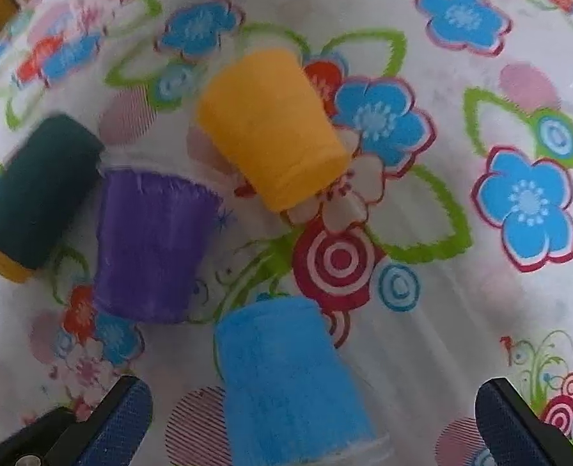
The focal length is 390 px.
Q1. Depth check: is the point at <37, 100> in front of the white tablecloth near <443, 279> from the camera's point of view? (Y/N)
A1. N

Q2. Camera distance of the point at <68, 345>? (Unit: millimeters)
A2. 228 mm

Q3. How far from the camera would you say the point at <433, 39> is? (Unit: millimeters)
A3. 270 mm

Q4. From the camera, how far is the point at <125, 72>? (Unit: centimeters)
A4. 30 cm

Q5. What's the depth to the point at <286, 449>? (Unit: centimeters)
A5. 13 cm

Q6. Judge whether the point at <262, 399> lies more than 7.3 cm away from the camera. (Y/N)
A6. Y

